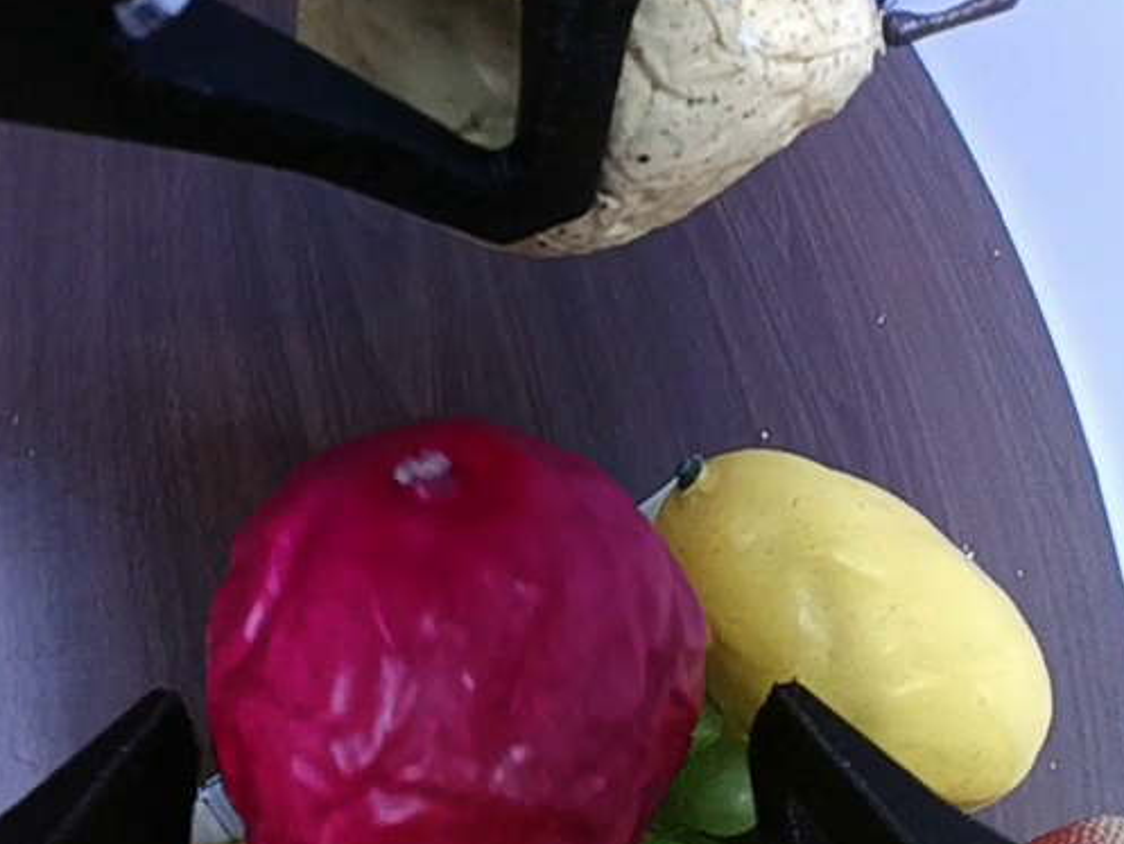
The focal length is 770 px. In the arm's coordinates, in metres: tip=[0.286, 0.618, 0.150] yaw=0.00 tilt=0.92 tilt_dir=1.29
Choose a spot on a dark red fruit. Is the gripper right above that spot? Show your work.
Dark red fruit: pixel (455, 666)
Where the gripper would land: (475, 740)
Gap right in the picture ~ -0.010 m
Gap up in the picture ~ 0.009 m
Picture right, in the arm's axes = (cos(yaw), sin(yaw)) = (cos(0.00), sin(0.00)) = (1.000, 0.000)
Picture up, in the arm's axes = (-sin(yaw), cos(yaw)) = (0.000, 1.000)
Move = gap right * picture right + gap up * picture up = -0.010 * (1.000, 0.000) + 0.009 * (0.000, 1.000) = (-0.010, 0.009) m
New position = tip + move = (0.286, 0.618) + (-0.010, 0.009) = (0.276, 0.627) m
Length of the move = sqrt((-0.010)**2 + 0.009**2) = 0.013 m
Lined up (within 0.02 m)? 0.013 < 0.02, so yes
